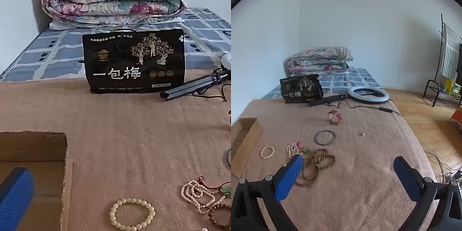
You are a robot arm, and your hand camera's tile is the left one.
The longest measurement of the black snack bag at (135, 61) is around 241 mm.
Edge to edge, the black snack bag at (135, 61) spans 151 mm.
